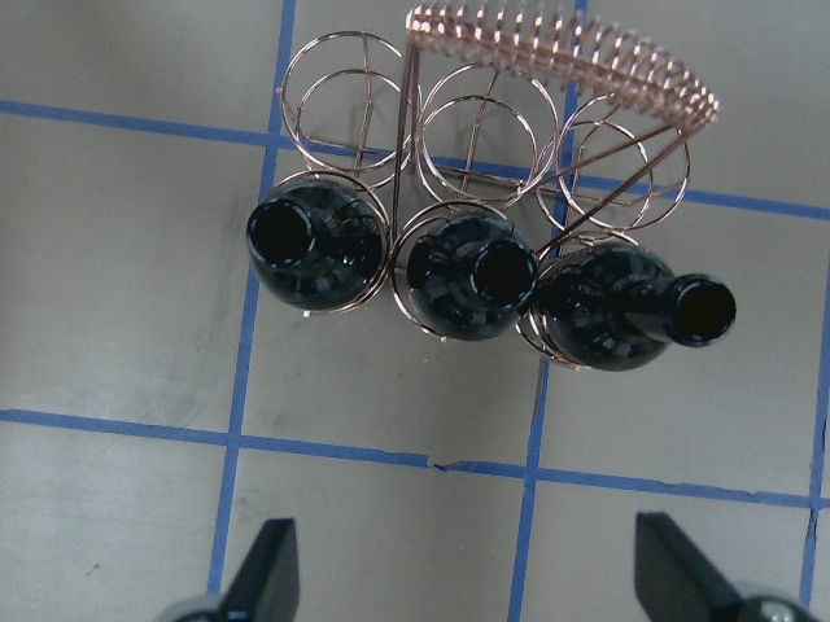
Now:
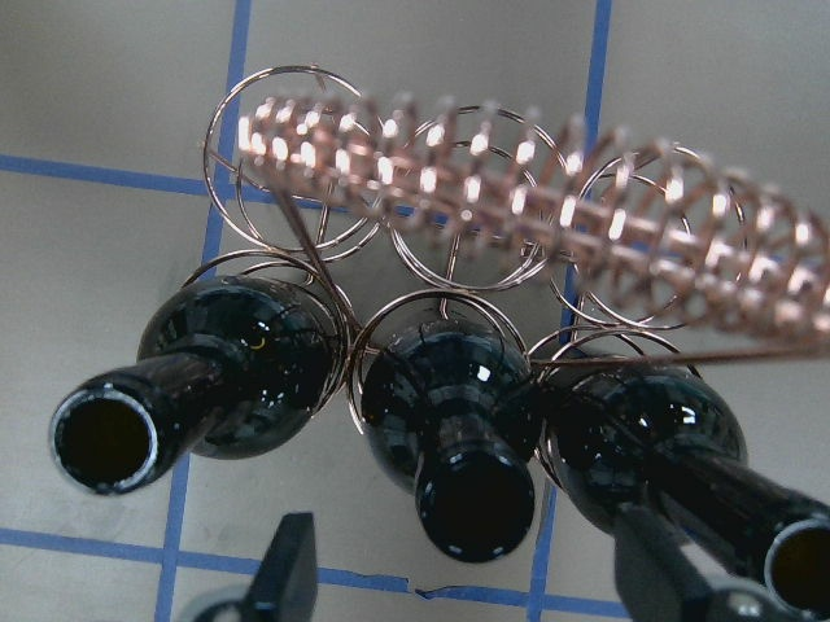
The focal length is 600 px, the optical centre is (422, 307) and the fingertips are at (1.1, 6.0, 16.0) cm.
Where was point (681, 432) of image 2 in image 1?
[632, 273]
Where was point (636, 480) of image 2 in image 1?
[603, 315]
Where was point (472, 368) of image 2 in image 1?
[490, 237]
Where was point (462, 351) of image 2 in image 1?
[480, 228]
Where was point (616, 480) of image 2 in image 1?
[592, 320]
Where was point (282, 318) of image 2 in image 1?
[352, 206]
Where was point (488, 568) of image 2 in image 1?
[493, 443]
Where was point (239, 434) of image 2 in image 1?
[322, 289]
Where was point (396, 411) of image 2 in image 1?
[436, 271]
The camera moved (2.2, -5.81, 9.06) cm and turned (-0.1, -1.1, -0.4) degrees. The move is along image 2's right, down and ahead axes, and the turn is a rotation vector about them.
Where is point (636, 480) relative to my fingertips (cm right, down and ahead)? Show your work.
Match in image 1: (603, 315)
Lens distortion: small
Corrected for the turn = (603, 315) rotated by (0.1, 1.1, 0.4) degrees = (616, 315)
Shift in y = 315 - 480 = -165 px
Pixels from centre = 315 - 307 = 8 px
Depth = (focal length * move down - pixels from centre * move ahead) / shift = (600 * (-5.81) - 8 * 9.06) / (-165) = (-3486 - 72.48) / (-165) = -3558.48 / (-165) = 21.6 cm
Right of the camera = (x - centre x) * depth / focal length = (636 - 422) * 21.6 / 600 = 7.7 cm
Down from the camera = (y - centre y) * depth / focal length = (480 - 307) * 21.6 / 600 = 6.2 cm
Offset = (right, down, depth) - fingertips = (7.7, 6.2, 21.6) - (1.1, 6.0, 16.0) = (6.6, 0.2, 5.6) cm
Is that point where the fingertips would close? no
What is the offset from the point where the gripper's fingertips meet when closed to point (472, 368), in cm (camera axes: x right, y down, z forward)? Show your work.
Match in image 1: (490, 237)
Lens distortion: small
Corrected for the turn = (490, 237) rotated by (0.1, 1.1, 0.4) degrees = (502, 236)
Shift in y = 236 - 368 = -132 px
Pixels from centre = 236 - 307 = -71 px
Depth = (focal length * move down - pixels from centre * move ahead) / shift = (600 * (-5.81) - (-71) * 9.06) / (-132) = (-3486 - (-643.26)) / (-132) = -2842.74 / (-132) = 21.5 cm
Right of the camera = (x - centre x) * depth / focal length = (472 - 422) * 21.5 / 600 = 1.8 cm
Down from the camera = (y - centre y) * depth / focal length = (368 - 307) * 21.5 / 600 = 2.2 cm
Offset = (right, down, depth) - fingertips = (1.8, 2.2, 21.5) - (1.1, 6.0, 16.0) = (0.7, -3.8, 5.5) cm
Is that point where the fingertips would close? no
